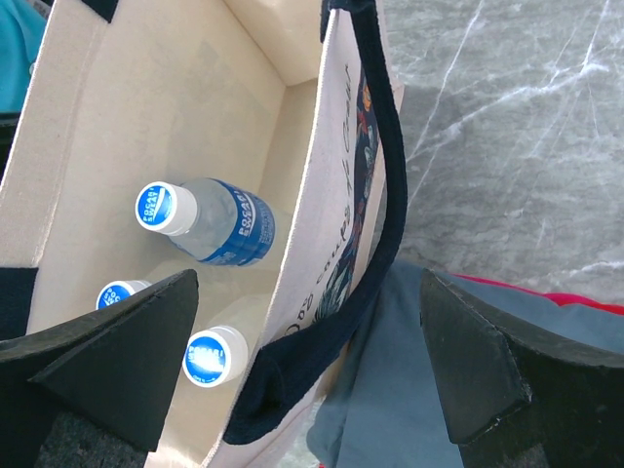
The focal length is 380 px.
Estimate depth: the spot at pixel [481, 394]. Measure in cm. Roughly 9.0 centimetres from the viewpoint.
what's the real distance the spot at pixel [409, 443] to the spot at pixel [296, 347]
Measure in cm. Around 19.5 centimetres.
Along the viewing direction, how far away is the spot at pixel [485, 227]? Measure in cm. Estimated at 37.4 centimetres.
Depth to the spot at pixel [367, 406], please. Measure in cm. Close to 33.5 centimetres.
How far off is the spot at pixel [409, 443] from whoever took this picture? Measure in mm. I'd estimate 317 millimetres.
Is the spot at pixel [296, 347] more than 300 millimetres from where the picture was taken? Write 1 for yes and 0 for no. 0
